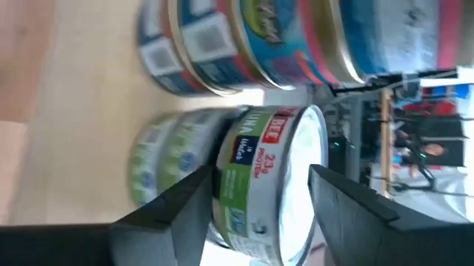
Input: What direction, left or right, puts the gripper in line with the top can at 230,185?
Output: Left.
